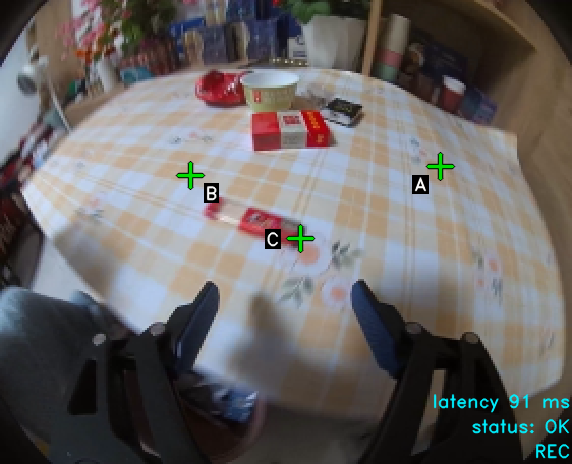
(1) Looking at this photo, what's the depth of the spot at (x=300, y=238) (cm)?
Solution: 18.0 cm.
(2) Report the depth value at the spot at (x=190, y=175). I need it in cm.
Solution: 22.3 cm.
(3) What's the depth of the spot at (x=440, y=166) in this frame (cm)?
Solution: 24.6 cm.
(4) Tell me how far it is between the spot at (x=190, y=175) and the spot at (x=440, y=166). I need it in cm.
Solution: 32.4 cm.
